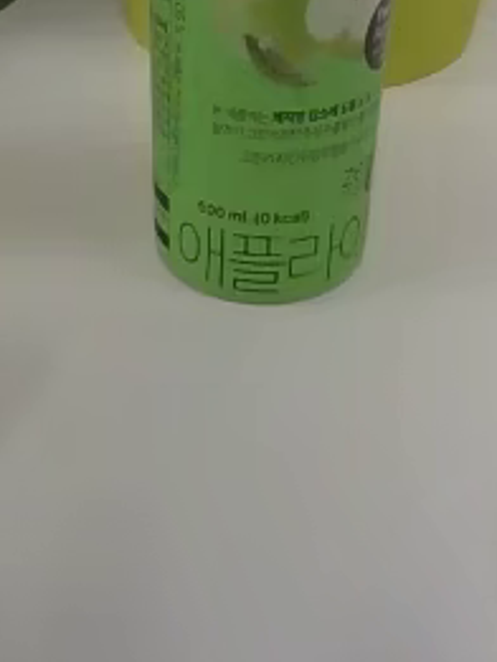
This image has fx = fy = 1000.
nearer to lens (point (x=112, y=239) / point (x=280, y=186)):
point (x=280, y=186)
nearer to lens (point (x=270, y=150) / point (x=112, y=244)):
point (x=270, y=150)
range to point (x=363, y=346) (millimeters):
272
point-to-point distance point (x=363, y=346)–point (x=112, y=244) (millimeters):
84
point (x=424, y=363) camera range (millimeters):
268
point (x=391, y=318) distance from viewpoint (millimeters):
282
